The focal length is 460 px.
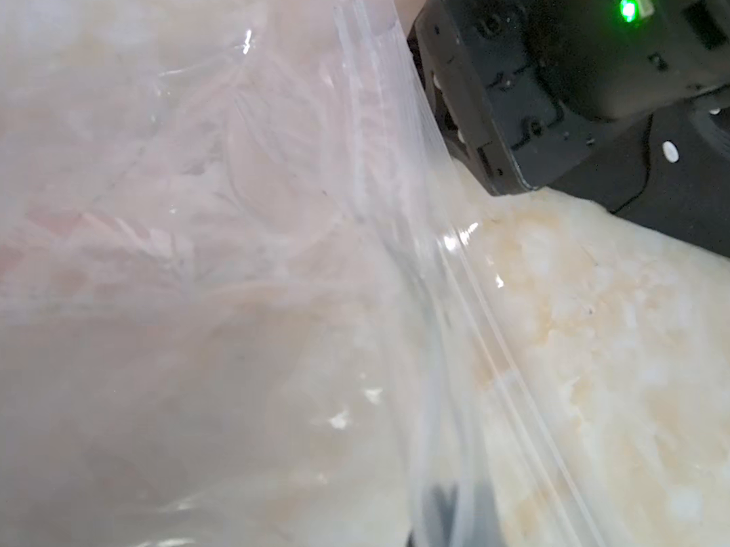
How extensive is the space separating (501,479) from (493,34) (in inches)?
5.96

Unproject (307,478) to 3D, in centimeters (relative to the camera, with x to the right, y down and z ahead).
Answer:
(-1.8, 6.7, 17.0)

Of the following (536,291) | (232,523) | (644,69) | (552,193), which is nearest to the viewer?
(644,69)

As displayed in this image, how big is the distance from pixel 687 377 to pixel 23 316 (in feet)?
0.90

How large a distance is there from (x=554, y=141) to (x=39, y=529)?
194mm

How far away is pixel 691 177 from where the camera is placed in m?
0.22

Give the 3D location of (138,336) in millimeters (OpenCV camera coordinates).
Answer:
(-79, 21, 182)

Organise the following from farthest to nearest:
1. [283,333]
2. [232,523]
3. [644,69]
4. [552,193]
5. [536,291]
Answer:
[552,193], [536,291], [283,333], [232,523], [644,69]

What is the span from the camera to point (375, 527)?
16.6 cm

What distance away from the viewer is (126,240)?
196mm

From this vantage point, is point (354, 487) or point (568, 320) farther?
point (568, 320)

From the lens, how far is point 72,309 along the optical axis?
0.604ft

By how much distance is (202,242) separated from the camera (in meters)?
0.20

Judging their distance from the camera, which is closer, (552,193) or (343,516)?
(343,516)

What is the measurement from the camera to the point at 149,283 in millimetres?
190

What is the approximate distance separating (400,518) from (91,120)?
0.20 m

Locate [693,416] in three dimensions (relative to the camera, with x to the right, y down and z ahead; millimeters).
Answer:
(155, 63, 194)

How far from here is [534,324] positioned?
20.2 centimetres

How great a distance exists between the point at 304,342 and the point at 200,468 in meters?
0.05

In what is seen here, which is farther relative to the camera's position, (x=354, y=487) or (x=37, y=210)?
(x=37, y=210)

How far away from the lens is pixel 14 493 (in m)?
0.16

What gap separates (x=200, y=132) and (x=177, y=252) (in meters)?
0.06

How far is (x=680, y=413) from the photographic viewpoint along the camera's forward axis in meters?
0.19
